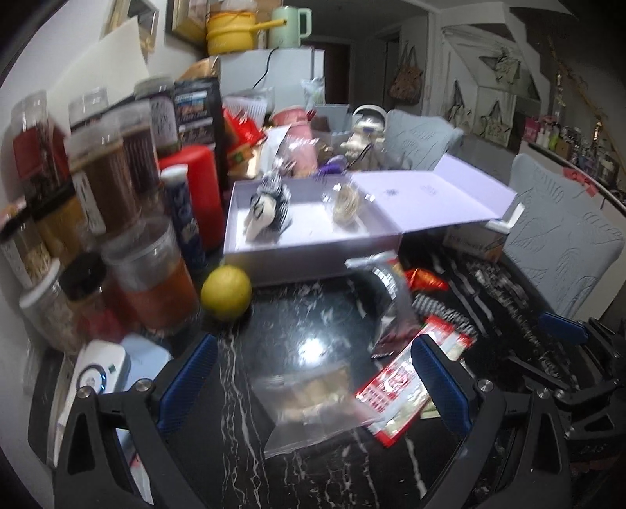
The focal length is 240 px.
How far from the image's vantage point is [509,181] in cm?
149.7

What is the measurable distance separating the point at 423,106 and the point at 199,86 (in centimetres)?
199.5

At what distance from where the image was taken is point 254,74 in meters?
0.782

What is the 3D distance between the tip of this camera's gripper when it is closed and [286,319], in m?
0.135

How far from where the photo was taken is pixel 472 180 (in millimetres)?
385

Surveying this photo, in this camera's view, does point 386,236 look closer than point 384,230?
Yes

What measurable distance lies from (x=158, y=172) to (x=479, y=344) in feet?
1.392

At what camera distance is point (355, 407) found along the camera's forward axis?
0.582 ft

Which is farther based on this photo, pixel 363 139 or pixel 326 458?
pixel 363 139

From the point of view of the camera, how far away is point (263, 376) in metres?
0.207

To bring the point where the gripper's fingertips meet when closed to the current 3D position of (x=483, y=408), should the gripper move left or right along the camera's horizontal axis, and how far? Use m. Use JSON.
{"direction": "right", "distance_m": 0.055}

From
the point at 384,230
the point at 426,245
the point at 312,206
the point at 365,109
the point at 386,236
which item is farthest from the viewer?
the point at 365,109

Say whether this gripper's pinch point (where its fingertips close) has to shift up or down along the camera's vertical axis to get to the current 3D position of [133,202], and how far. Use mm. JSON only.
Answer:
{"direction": "up", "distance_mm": 93}

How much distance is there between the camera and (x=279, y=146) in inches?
18.01

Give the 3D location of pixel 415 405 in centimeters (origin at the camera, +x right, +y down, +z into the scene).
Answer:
(9.0, 12.1, 16.8)

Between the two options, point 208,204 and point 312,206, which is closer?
point 208,204

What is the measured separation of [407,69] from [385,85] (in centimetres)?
93.0

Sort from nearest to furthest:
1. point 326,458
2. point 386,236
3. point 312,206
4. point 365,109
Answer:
point 326,458 < point 386,236 < point 312,206 < point 365,109

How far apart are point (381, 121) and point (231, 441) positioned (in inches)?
27.88

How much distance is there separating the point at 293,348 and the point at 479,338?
22.5cm

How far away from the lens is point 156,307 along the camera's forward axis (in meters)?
0.203

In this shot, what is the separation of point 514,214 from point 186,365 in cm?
48.1

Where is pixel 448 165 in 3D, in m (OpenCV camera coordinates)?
(0.309, -0.225, 0.444)

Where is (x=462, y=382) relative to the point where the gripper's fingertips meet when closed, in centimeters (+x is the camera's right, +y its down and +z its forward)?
(5.5, 0.8, -6.3)

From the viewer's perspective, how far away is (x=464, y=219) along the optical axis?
31.2cm

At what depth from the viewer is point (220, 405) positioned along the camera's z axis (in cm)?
17.9

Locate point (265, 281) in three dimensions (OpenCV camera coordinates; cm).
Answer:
(-5.7, 2.0, 29.4)
